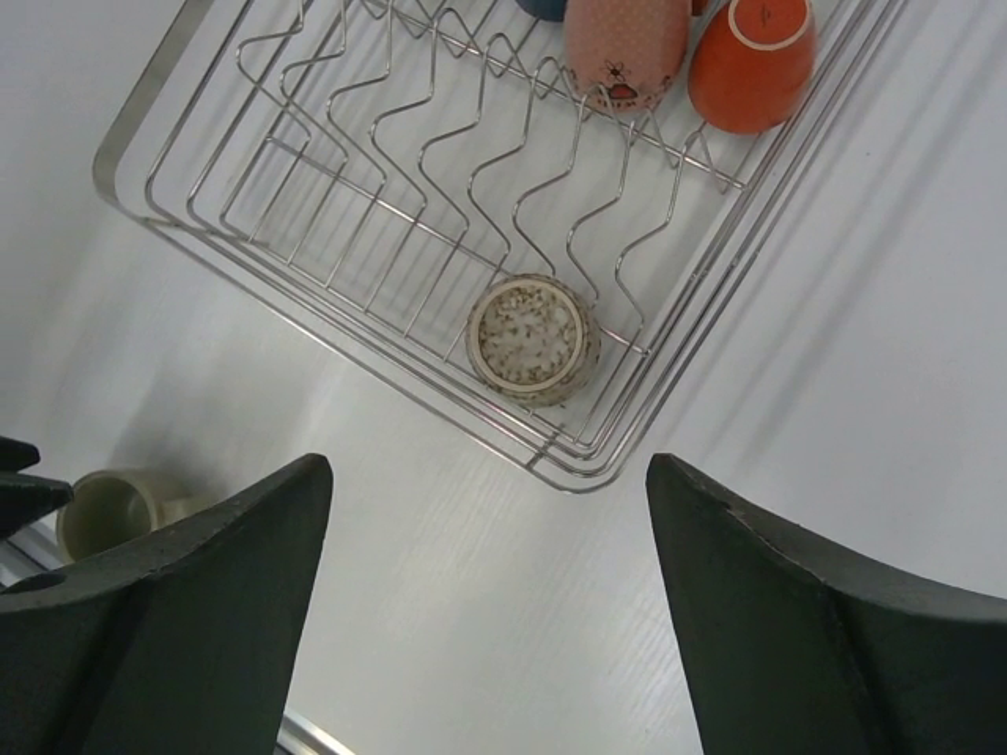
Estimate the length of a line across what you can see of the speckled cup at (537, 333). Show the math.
Physical size ≈ 6.2 cm
Endpoints: (503, 393), (564, 287)
Size in pixels = √((564 − 503)² + (393 − 287)²) = 122 px
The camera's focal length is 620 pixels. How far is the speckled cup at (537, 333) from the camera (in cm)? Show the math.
Distance = focal length × physical size ÷ size in pixels = 620 × 6.2 ÷ 122 = 31.5 cm
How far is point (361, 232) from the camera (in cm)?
40.3
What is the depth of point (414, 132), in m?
0.398
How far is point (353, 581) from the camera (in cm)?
38.8
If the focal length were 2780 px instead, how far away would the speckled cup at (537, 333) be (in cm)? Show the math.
Distance = focal length × physical size ÷ size in pixels = 2780 × 6.2 ÷ 122 = 141.3 cm
